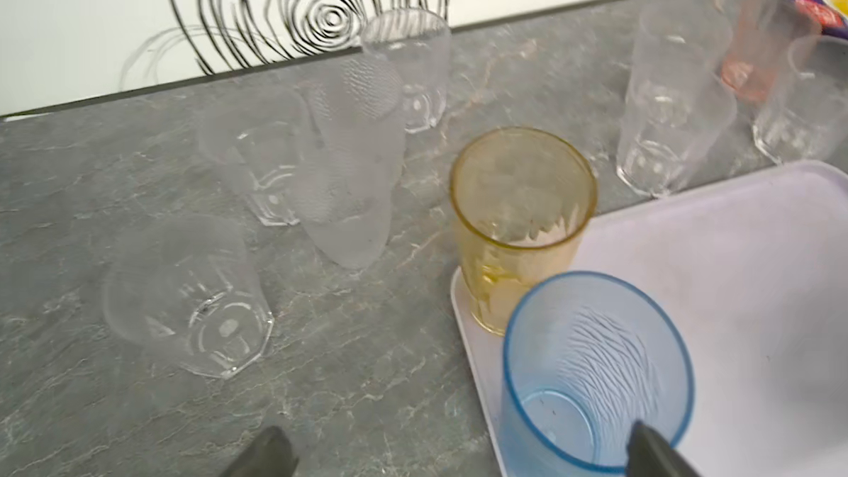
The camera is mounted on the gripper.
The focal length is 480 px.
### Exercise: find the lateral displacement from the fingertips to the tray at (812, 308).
About 279 mm right, I think.

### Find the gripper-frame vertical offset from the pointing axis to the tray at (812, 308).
The gripper should go 166 mm down.

